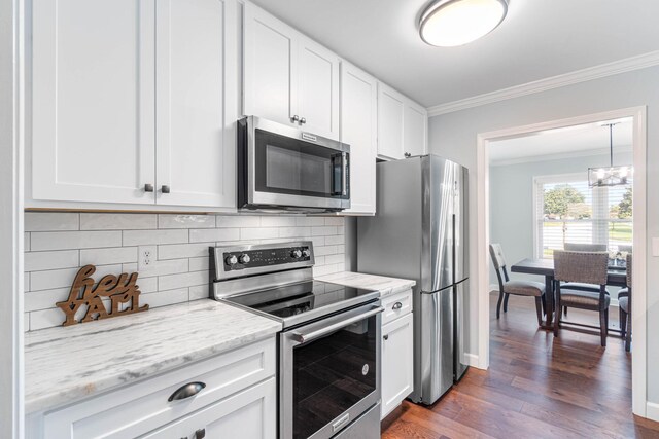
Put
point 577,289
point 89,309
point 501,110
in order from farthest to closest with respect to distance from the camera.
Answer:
point 577,289 → point 501,110 → point 89,309

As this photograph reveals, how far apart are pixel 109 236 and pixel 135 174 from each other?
1.29 feet

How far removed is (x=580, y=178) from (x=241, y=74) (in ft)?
18.8

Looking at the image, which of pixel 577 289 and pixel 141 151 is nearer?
pixel 141 151

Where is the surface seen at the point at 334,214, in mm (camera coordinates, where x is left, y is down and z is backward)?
(-31, -34, -2125)

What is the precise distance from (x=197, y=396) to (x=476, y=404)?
6.70 feet

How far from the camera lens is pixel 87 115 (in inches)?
41.9

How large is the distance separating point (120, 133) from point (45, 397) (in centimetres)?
83

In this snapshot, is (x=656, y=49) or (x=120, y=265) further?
(x=656, y=49)

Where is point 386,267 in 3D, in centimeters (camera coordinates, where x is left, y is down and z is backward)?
(-43, 36, -238)

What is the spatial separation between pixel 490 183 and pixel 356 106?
464 cm

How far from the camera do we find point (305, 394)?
140cm

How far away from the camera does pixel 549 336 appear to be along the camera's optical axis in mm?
3582

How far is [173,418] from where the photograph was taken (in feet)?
3.26

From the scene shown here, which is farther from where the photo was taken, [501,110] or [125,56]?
[501,110]

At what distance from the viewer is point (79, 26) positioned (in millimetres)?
1048

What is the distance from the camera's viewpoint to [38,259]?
119 centimetres

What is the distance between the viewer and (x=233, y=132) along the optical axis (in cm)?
148

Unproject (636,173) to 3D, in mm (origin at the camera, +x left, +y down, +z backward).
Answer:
(-2054, -310, -2121)

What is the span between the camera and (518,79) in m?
2.44

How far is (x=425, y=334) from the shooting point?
2230mm

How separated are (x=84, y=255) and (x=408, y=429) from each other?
6.67 feet

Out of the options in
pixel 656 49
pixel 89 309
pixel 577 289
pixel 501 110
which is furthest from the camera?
pixel 577 289
